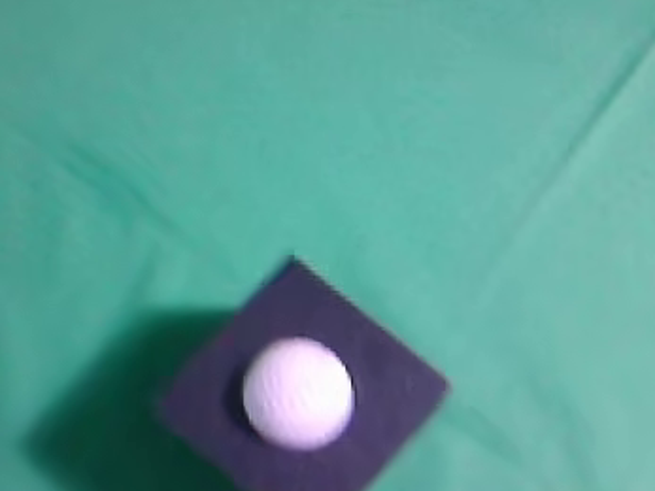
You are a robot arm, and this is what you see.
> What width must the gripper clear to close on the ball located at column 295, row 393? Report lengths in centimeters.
4.4 cm
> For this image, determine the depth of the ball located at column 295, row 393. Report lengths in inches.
14.1 in
